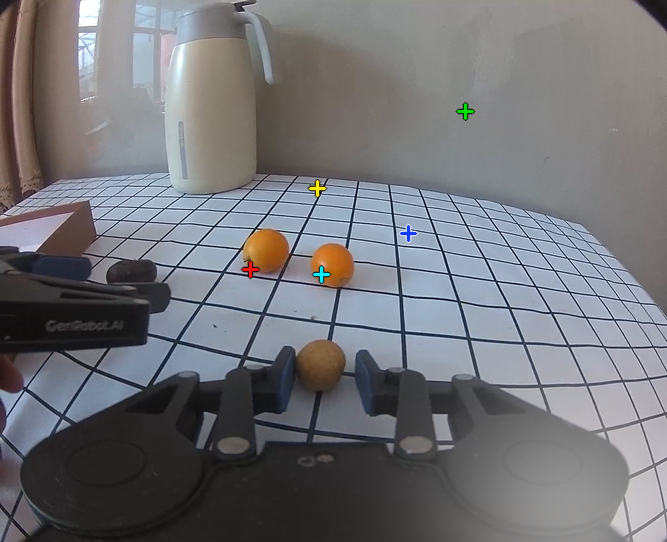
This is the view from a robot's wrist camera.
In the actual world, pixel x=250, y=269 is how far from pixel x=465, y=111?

approximately 39.7 cm

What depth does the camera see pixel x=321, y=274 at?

approximately 22.6 cm

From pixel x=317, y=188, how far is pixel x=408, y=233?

approximately 15.9 cm

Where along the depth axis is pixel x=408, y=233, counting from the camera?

approximately 32.0 cm

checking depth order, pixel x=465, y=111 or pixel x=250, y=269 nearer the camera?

pixel x=250, y=269

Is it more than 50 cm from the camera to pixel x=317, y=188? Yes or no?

no

